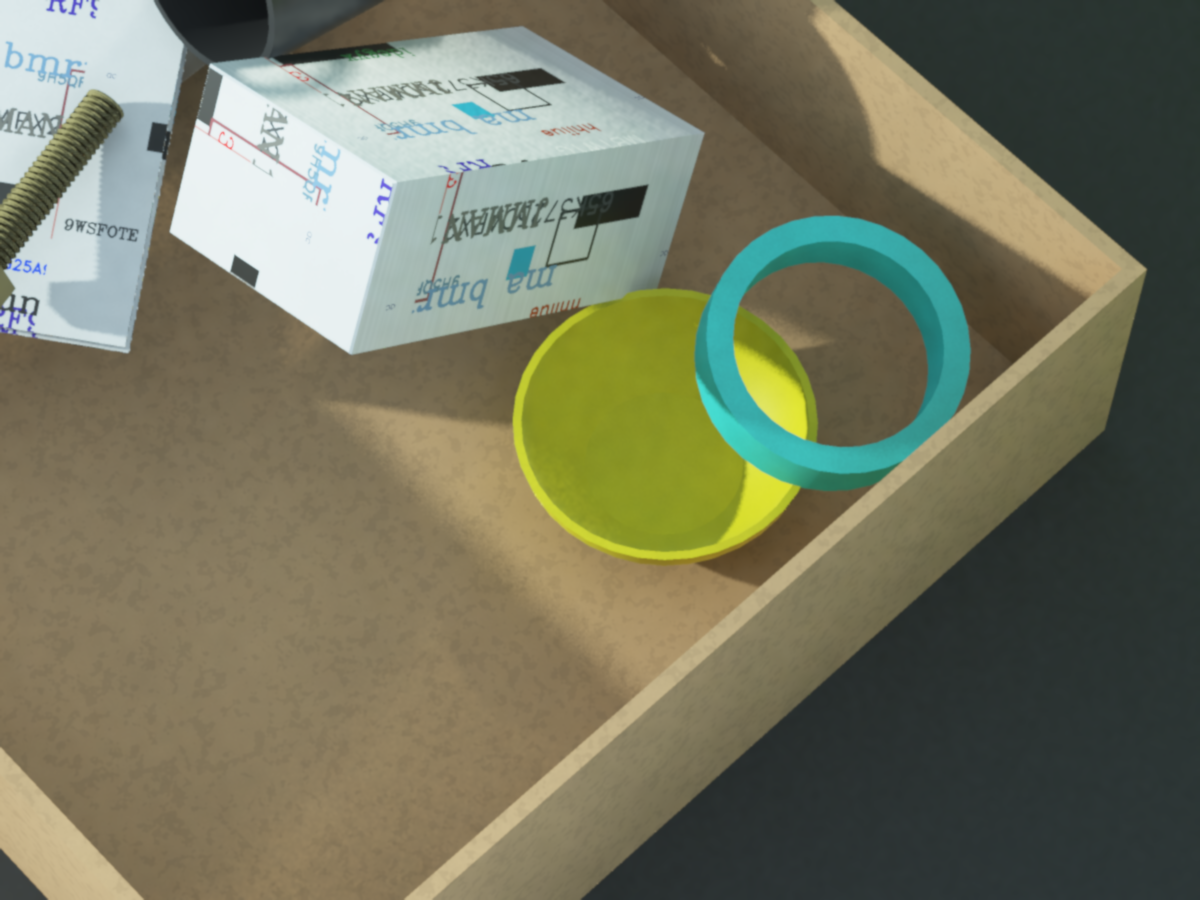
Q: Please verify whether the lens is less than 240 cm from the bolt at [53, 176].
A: Yes
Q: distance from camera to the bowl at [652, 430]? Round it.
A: About 135 cm
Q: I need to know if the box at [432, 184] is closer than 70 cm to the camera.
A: No
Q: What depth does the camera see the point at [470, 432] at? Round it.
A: About 136 cm
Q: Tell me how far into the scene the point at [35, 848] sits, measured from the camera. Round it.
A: About 122 cm
